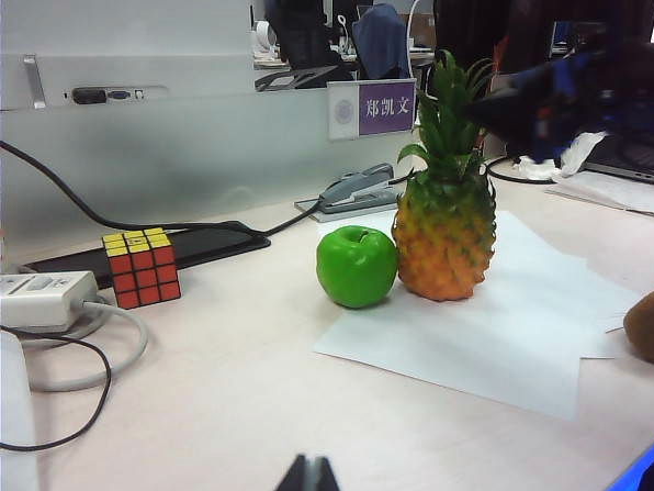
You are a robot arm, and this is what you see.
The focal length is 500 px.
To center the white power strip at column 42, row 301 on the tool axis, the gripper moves 255 mm left and 146 mm down.
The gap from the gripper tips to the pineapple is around 373 mm.
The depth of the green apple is 450 mm.
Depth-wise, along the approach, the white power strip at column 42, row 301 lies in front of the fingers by 278 mm.
